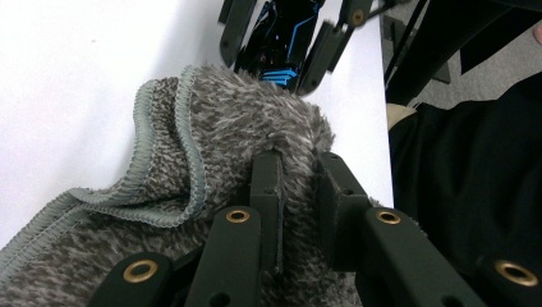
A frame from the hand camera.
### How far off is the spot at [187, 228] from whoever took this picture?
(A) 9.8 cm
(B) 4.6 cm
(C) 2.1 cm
(A)

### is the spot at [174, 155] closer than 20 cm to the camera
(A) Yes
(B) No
(A)

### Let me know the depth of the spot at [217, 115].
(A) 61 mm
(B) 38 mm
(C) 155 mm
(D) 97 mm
(D)

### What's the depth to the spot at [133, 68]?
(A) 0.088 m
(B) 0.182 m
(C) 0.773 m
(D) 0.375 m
(B)

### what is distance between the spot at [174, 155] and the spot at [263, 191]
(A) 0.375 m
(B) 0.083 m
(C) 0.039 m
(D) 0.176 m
(C)

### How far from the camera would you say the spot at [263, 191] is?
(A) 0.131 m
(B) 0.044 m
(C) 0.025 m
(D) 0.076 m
(D)

